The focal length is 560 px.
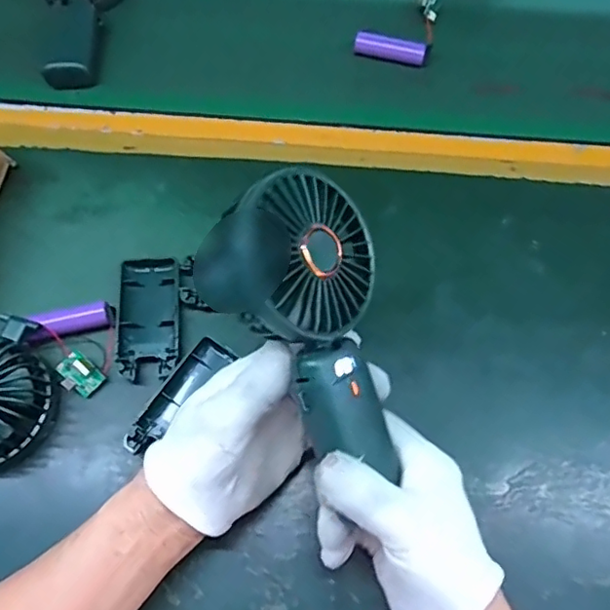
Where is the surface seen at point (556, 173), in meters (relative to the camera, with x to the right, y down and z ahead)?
(0.211, -0.110, 0.474)

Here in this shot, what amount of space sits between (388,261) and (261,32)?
0.274m

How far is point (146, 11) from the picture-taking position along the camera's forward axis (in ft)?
1.817

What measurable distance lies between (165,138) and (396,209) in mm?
208

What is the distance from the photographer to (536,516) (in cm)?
37.4

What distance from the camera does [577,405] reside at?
0.403 metres

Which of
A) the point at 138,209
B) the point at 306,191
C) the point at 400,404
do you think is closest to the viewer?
the point at 306,191

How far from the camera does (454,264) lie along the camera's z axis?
0.447m

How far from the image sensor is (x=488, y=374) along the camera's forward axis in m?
0.414

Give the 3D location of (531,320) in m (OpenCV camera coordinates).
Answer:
(0.172, 0.011, 0.428)

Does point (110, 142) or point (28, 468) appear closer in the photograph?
point (28, 468)

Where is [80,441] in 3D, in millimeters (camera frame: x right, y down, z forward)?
(-157, 96, 395)

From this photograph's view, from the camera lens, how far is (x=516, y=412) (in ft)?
1.316

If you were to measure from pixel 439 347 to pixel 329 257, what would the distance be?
0.548ft

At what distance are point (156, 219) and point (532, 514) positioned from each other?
0.354m

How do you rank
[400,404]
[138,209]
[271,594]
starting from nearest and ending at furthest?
[271,594], [400,404], [138,209]

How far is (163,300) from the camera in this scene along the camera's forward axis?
43.4cm

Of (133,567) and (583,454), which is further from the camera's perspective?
(583,454)

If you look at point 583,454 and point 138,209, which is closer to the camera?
point 583,454

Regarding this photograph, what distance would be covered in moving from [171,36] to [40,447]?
1.291 ft

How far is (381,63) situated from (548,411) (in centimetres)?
34.9

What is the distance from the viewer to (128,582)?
0.309m

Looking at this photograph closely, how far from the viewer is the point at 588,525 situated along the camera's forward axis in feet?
1.215
